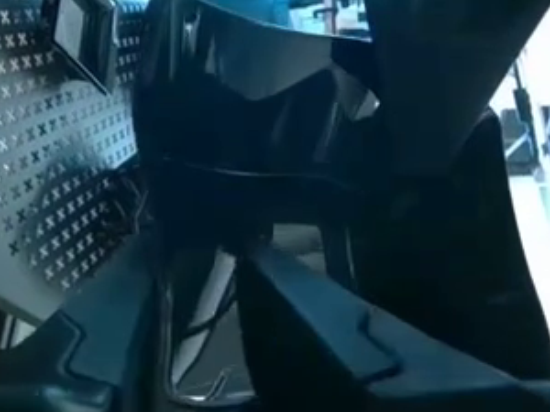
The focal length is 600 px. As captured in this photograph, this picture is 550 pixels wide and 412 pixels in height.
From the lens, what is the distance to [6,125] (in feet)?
0.827

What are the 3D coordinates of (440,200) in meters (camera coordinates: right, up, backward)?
(0.036, 0.002, -0.144)

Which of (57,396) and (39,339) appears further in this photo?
(39,339)

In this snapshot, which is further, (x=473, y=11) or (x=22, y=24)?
(x=22, y=24)

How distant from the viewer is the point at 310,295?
83 mm

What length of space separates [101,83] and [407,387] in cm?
28.9

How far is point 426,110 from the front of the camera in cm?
13.6

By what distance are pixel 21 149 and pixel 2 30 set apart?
56 millimetres

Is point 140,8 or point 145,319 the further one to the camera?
point 140,8

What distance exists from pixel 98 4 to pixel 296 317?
0.962ft

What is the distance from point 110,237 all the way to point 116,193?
28 mm

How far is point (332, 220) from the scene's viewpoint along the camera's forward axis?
0.140 m

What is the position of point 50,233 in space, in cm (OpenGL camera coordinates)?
(-11.1, -1.4, -28.3)

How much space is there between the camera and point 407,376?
0.211 ft

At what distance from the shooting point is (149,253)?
0.311 ft

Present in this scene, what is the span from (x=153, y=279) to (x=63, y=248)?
0.745ft

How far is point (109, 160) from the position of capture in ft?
1.155

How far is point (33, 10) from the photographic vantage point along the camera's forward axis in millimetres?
277

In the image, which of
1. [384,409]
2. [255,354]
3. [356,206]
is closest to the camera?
[384,409]

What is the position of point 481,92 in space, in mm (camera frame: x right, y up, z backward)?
(41, 24, -132)

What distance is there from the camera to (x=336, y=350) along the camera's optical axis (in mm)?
69

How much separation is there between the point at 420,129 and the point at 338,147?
18mm

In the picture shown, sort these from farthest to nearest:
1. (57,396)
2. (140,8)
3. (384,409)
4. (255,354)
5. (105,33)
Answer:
(140,8), (105,33), (255,354), (384,409), (57,396)
